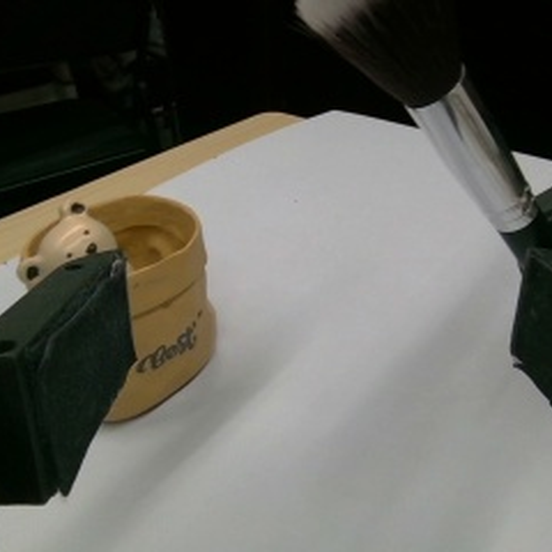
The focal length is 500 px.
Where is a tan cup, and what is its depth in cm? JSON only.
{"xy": [150, 224], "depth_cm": 25.2}
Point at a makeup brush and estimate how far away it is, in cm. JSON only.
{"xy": [392, 35], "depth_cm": 9.5}
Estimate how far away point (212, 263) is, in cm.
33.6
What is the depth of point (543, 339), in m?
0.088
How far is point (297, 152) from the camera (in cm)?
48.1
